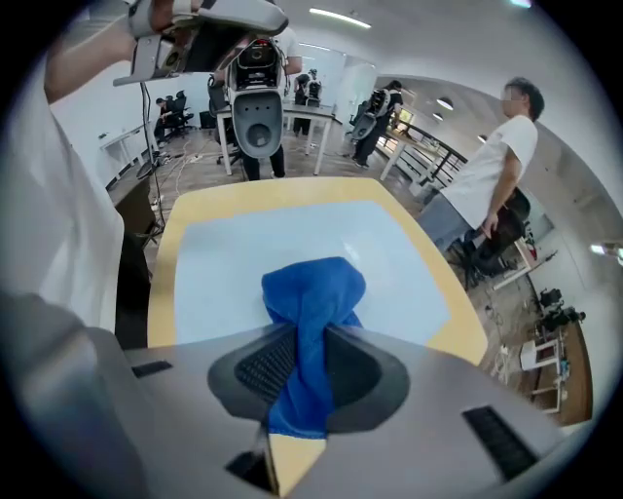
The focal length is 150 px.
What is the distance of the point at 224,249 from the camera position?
6.41 inches

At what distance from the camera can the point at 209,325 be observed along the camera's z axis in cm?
11.7

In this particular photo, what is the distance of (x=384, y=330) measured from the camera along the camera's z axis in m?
0.14

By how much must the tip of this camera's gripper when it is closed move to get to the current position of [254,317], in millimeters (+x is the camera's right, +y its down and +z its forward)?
(-51, 13, 25)

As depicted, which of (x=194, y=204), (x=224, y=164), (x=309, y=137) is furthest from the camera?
(x=309, y=137)

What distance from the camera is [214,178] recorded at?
1.51 meters

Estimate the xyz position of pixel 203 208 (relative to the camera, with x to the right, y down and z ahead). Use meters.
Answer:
(-0.251, -0.097, 0.283)

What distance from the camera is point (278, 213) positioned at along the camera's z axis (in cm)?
20.8

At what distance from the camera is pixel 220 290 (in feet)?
0.45

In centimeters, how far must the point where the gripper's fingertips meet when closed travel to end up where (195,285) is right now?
12.7

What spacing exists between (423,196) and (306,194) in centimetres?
280.3

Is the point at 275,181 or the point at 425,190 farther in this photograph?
the point at 425,190

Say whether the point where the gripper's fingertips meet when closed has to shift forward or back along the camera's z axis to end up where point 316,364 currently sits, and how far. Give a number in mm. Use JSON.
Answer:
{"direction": "back", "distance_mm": 25}

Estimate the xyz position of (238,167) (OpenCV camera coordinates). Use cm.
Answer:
(-102.5, -113.0, 170.4)

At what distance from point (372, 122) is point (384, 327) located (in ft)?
8.83

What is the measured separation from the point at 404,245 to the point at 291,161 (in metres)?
2.33

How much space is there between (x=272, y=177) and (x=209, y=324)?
1.89m

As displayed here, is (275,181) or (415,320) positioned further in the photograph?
(275,181)

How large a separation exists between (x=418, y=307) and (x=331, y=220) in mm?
170

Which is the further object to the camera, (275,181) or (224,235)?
(275,181)

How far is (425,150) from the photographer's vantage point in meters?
1.70

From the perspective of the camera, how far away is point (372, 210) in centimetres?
25.0

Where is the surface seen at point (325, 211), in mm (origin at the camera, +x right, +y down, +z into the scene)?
(19, -63, 228)

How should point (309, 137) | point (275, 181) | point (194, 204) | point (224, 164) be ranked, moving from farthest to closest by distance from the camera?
point (309, 137)
point (224, 164)
point (275, 181)
point (194, 204)

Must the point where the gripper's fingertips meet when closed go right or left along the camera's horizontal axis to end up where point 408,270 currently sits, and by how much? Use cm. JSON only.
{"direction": "right", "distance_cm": 14.3}

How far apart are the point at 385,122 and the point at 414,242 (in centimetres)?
254.2

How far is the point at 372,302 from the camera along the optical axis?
0.511 feet
